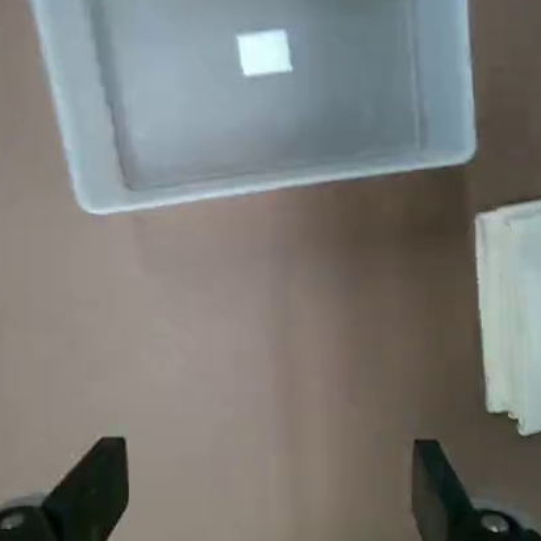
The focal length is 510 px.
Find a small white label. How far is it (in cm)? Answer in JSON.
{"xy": [263, 51], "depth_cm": 47.5}
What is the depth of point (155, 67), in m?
0.472
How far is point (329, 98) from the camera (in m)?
0.489
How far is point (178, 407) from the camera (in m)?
0.550
